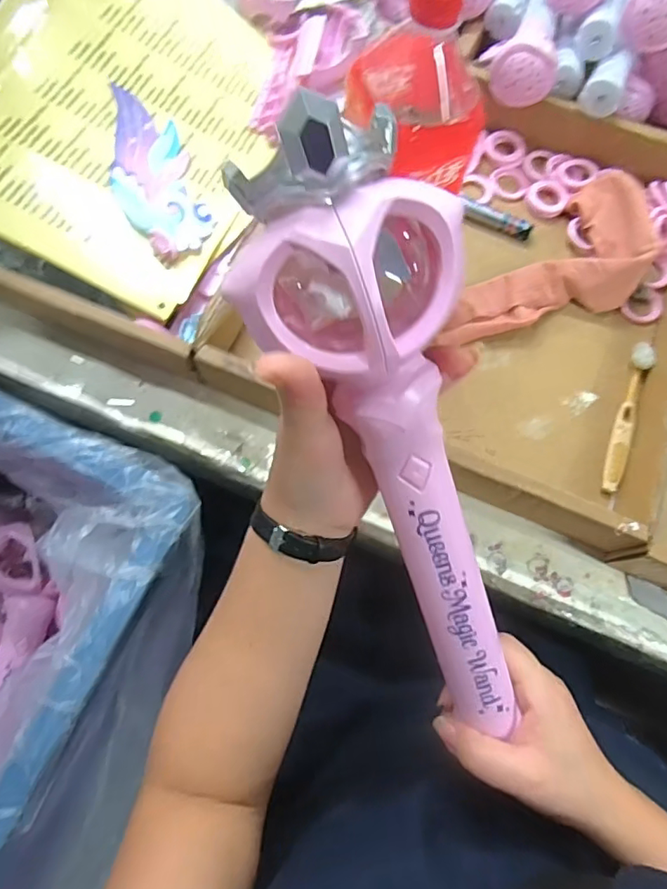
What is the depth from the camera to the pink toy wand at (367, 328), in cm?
26.8
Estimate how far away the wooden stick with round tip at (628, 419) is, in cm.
45.4
